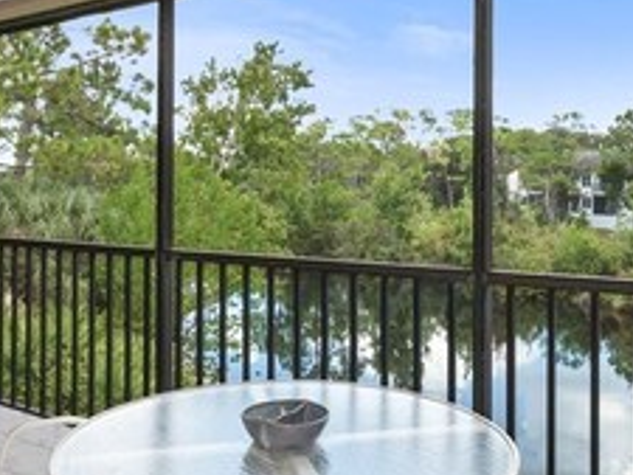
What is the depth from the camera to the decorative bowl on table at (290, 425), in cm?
180.8
